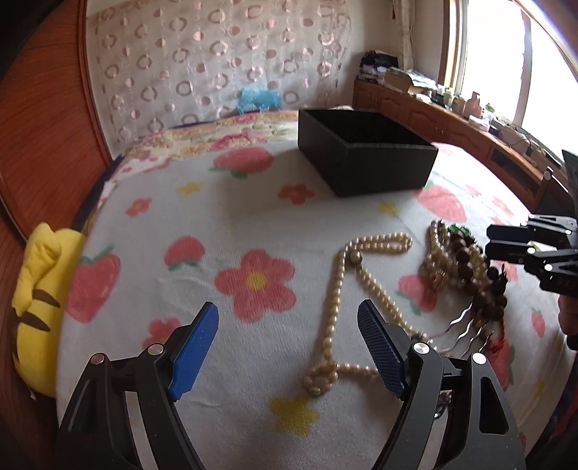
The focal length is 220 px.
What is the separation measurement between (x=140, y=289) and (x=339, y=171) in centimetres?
19.9

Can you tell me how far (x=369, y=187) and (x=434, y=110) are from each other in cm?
154.8

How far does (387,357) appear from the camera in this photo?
74 millimetres

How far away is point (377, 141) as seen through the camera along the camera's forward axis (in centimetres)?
28.8

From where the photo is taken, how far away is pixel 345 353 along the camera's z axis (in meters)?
0.118

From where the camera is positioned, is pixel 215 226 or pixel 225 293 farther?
pixel 215 226

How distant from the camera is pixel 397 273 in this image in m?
0.155

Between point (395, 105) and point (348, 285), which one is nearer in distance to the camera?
point (348, 285)

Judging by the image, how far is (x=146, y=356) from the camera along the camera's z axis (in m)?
0.062

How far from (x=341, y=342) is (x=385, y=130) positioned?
11.26 inches

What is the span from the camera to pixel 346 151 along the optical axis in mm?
173

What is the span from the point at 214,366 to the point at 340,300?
90 millimetres

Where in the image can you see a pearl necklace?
[336, 291]

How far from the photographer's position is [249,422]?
90 millimetres

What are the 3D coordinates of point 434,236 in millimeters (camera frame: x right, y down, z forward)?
(134, -9, 172)

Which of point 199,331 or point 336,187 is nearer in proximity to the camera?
point 199,331

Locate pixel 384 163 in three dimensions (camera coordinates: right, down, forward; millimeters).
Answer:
(93, -79, 191)

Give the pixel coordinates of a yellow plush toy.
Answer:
(40, 304)

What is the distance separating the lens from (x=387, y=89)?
141.2 cm
